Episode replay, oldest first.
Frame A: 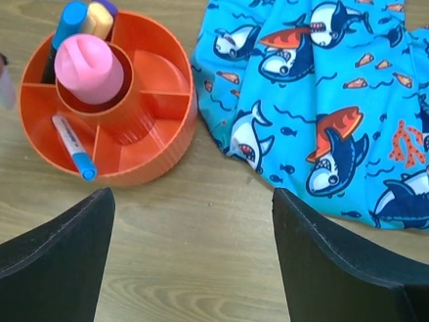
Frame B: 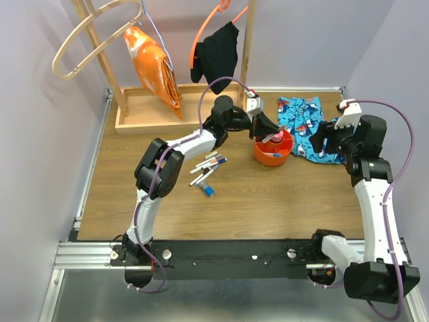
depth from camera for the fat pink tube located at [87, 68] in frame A around 25.2 centimetres
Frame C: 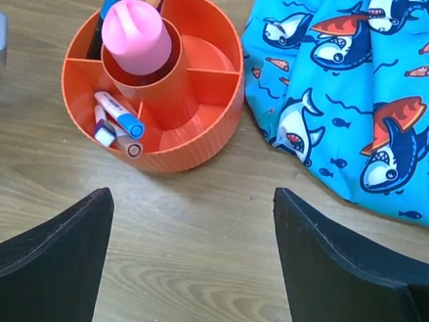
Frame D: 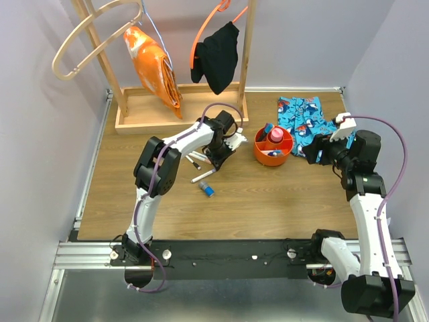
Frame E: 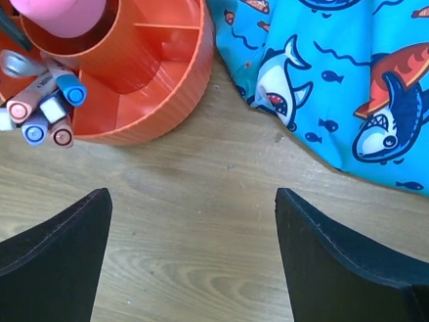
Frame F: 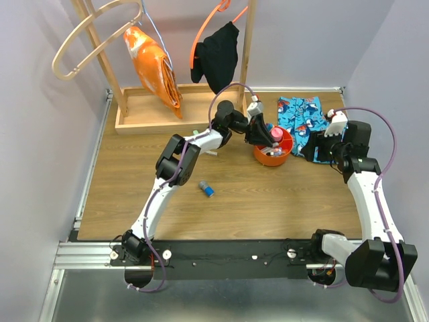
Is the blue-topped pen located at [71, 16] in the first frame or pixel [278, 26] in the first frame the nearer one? the blue-topped pen located at [71, 16] in the first frame
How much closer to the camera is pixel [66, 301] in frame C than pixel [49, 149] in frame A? 23.0 centimetres
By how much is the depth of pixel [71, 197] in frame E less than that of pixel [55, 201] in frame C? 5.2 centimetres
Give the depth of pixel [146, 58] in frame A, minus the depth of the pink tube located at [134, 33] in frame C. 15.4 centimetres
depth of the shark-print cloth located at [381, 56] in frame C around 32.8 centimetres
